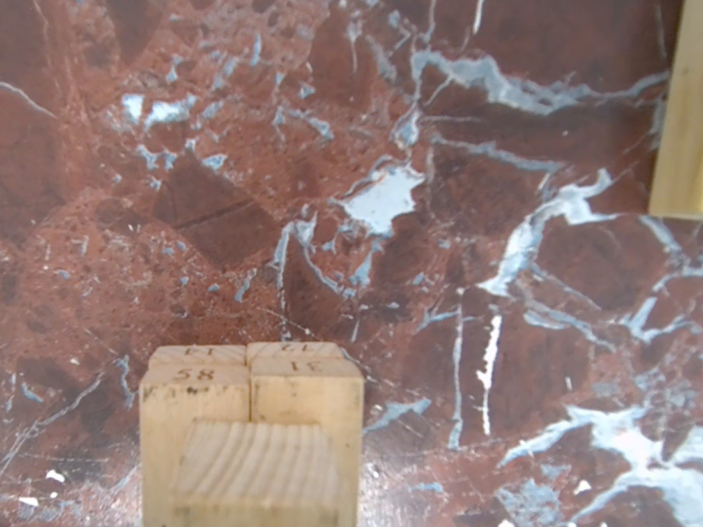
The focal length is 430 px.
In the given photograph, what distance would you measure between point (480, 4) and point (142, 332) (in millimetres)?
122

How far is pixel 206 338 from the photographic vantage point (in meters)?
0.12

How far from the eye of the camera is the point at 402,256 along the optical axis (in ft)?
0.42

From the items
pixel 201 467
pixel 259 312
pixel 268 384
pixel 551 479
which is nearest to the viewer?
pixel 201 467

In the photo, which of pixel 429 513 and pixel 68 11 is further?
pixel 429 513

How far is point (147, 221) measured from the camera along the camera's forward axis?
0.11m

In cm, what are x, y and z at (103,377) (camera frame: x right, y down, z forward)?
(-7.1, 3.1, 11.0)

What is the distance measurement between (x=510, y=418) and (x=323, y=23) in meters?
0.12

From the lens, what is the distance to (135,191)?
11.0 centimetres

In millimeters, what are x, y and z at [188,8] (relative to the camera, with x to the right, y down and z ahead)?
(-43, -62, 111)

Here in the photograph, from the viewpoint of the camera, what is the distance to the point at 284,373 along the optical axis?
94mm

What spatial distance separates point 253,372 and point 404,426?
56mm

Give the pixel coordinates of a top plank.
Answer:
[255,475]

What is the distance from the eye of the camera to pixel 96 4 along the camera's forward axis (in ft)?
0.34

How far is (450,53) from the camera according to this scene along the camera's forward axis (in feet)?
0.41

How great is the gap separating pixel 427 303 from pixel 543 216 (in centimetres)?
3.8

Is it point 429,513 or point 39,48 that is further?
point 429,513

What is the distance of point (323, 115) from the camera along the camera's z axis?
120mm
